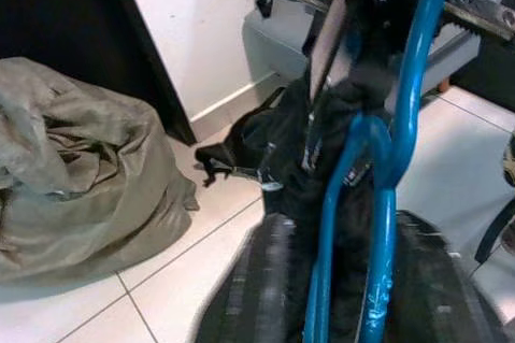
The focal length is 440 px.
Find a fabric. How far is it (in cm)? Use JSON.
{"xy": [74, 188], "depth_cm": 90.7}
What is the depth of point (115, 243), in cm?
103.9
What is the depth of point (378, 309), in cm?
8.2
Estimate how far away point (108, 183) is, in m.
0.968
